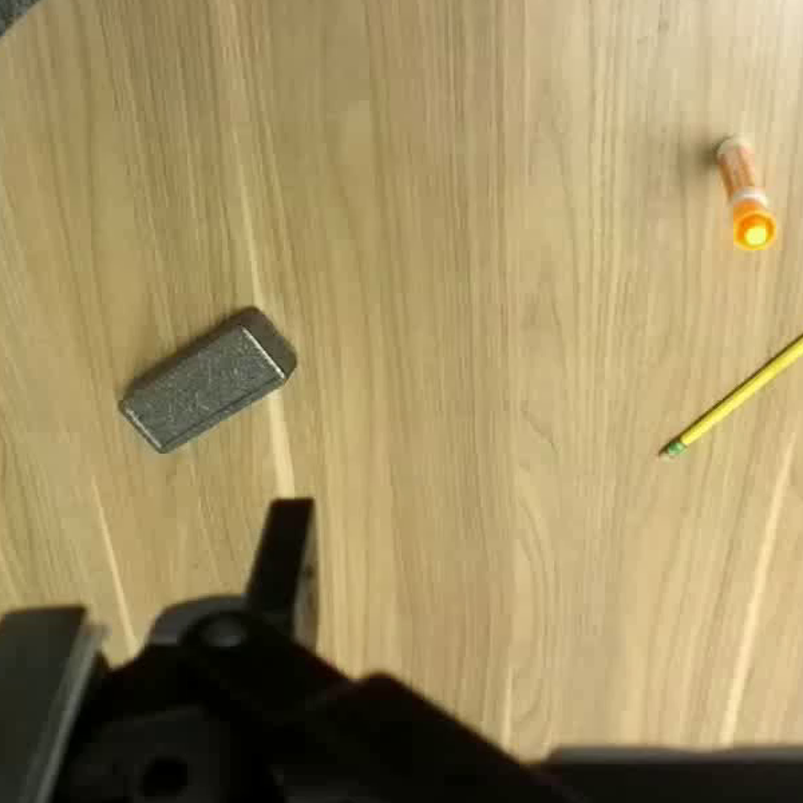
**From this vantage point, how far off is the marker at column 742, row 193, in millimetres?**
Estimated at 498 millimetres.

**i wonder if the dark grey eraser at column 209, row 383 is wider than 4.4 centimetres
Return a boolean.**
true

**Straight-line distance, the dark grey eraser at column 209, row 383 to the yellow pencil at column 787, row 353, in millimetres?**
Around 371 millimetres, point to point.

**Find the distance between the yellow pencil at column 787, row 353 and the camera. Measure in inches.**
Approximately 23.4 inches.

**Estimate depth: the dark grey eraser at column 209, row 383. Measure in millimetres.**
The dark grey eraser at column 209, row 383 sits about 663 millimetres away.

